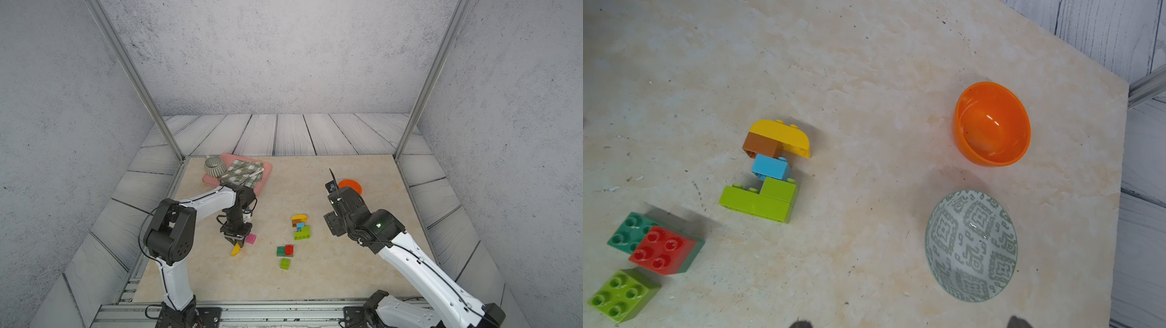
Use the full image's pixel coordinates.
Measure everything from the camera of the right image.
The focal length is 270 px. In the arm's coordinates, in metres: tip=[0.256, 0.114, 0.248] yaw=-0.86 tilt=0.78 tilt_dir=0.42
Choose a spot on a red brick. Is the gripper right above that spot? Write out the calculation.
Red brick: at (664, 250)
Spot straight below the gripper: (858, 277)
Error right in the image ≈ -0.177 m
Error up in the image ≈ 0.027 m
Image right, in the arm's axes = (cos(yaw), sin(yaw)) = (cos(-0.86), sin(-0.86)) = (0.652, -0.758)
Image up, in the arm's axes = (-sin(yaw), cos(yaw)) = (0.758, 0.652)
Move = error right × image right + error up × image up = -0.177 × (0.652, -0.758) + 0.027 × (0.758, 0.652) = (-0.095, 0.152) m
New position = tip + move = (0.256, 0.114) + (-0.095, 0.152) = (0.161, 0.266) m
Distance to move = √((-0.095)² + 0.152²) = 0.179 m
Lined up (within 0.02 m)? 0.179 ≥ 0.02, so no
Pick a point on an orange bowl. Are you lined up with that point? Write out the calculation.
Orange bowl: at (993, 123)
Spot straight below the gripper: (858, 277)
Error right in the image ≈ 0.176 m
Error up in the image ≈ 0.192 m
Image right, in the arm's axes = (cos(yaw), sin(yaw)) = (cos(-0.86), sin(-0.86)) = (0.652, -0.758)
Image up, in the arm's axes = (-sin(yaw), cos(yaw)) = (0.758, 0.652)
Move = error right × image right + error up × image up = 0.176 × (0.652, -0.758) + 0.192 × (0.758, 0.652) = (0.260, -0.008) m
New position = tip + move = (0.256, 0.114) + (0.260, -0.008) = (0.516, 0.106) m
Distance to move = √(0.260² + (-0.008)²) = 0.260 m
Lined up (within 0.02 m)? 0.260 ≥ 0.02, so no
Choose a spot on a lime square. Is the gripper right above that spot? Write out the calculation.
Lime square: at (622, 295)
Spot straight below the gripper: (858, 277)
Error right in the image ≈ -0.209 m
Error up in the image ≈ -0.010 m
Image right, in the arm's axes = (cos(yaw), sin(yaw)) = (cos(-0.86), sin(-0.86)) = (0.652, -0.758)
Image up, in the arm's axes = (-sin(yaw), cos(yaw)) = (0.758, 0.652)
Move = error right × image right + error up × image up = -0.209 × (0.652, -0.758) + (-0.010) × (0.758, 0.652) = (-0.144, 0.152) m
New position = tip + move = (0.256, 0.114) + (-0.144, 0.152) = (0.112, 0.266) m
Distance to move = √((-0.144)² + 0.152²) = 0.209 m
Lined up (within 0.02 m)? 0.209 ≥ 0.02, so no
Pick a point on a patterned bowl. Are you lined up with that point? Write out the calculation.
Patterned bowl: at (972, 246)
Spot straight below the gripper: (858, 277)
Error right in the image ≈ 0.141 m
Error up in the image ≈ 0.035 m
Image right, in the arm's axes = (cos(yaw), sin(yaw)) = (cos(-0.86), sin(-0.86)) = (0.652, -0.758)
Image up, in the arm's axes = (-sin(yaw), cos(yaw)) = (0.758, 0.652)
Move = error right × image right + error up × image up = 0.141 × (0.652, -0.758) + 0.035 × (0.758, 0.652) = (0.118, -0.084) m
New position = tip + move = (0.256, 0.114) + (0.118, -0.084) = (0.374, 0.030) m
Distance to move = √(0.118² + (-0.084)²) = 0.145 m
Lined up (within 0.02 m)? 0.145 ≥ 0.02, so no
